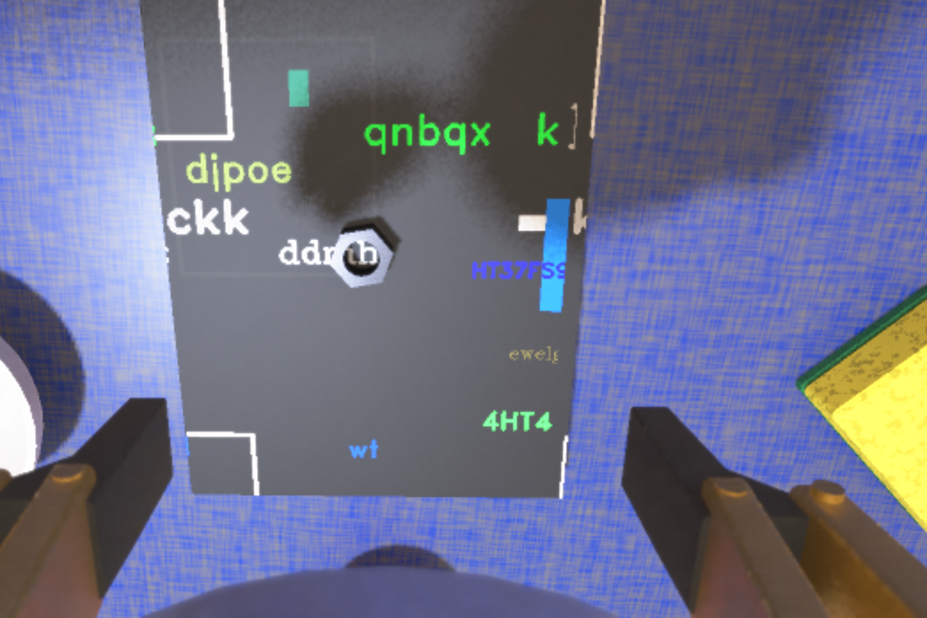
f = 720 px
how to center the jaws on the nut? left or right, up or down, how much left 1.5 centimeters; up 0.6 centimeters
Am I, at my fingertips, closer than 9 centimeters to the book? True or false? false
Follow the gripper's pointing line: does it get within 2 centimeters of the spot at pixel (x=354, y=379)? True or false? false
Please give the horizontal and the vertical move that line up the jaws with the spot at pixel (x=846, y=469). right 18.8 centimeters; down 8.6 centimeters
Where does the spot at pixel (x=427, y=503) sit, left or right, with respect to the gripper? right
